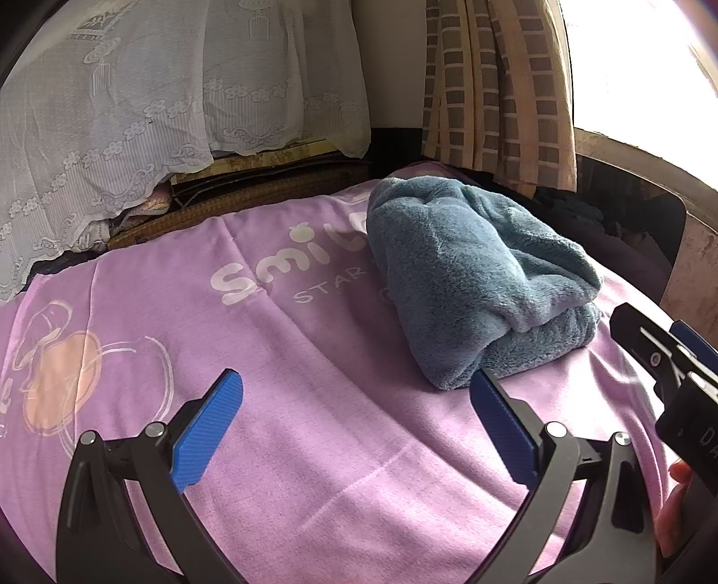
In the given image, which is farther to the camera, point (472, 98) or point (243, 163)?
point (243, 163)

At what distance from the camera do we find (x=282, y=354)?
20.5 cm

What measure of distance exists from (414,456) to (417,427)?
0.067 ft

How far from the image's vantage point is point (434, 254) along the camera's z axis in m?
0.182

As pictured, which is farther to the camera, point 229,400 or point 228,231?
point 228,231

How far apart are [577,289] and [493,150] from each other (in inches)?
15.74

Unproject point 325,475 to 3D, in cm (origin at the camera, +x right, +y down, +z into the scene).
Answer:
(-1.7, 9.8, 12.7)

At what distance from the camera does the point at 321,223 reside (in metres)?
0.363

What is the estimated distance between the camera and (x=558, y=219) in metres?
0.571

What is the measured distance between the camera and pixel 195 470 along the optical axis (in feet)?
0.214

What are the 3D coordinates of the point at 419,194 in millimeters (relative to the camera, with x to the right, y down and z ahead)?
(66, -106, 271)

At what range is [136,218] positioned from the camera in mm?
467

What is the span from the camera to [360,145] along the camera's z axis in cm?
68.7

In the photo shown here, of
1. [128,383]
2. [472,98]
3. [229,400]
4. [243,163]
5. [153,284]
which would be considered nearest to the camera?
[229,400]

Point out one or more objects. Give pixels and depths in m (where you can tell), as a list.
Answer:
- purple sheet [314,360]: 0.201 m
- white lace cover [157,99]
- blue-grey fleece garment [471,274]: 0.153 m

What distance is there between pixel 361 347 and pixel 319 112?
2.177 ft

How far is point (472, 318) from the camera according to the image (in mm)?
145

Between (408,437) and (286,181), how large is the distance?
635 millimetres
